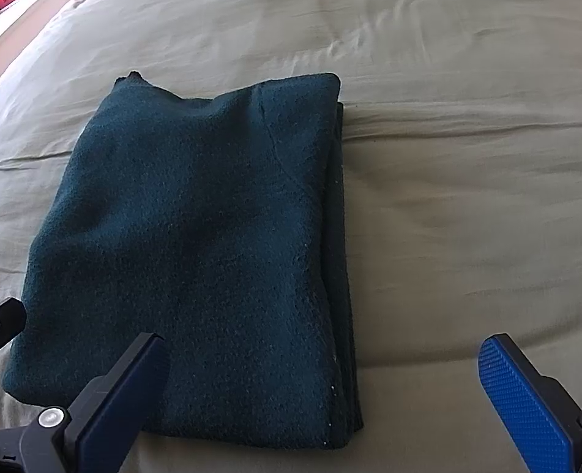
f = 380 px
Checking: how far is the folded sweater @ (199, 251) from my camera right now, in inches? About 8.4 inches.
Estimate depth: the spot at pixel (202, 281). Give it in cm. Close to 20.7 centimeters.
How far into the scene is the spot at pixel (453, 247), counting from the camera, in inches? Roughly 8.6 inches.
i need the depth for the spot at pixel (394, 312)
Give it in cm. That's 20.7 centimeters.
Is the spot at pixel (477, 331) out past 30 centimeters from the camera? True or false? false
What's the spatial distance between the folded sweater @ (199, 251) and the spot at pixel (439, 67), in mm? Around 275 millimeters, point to point.
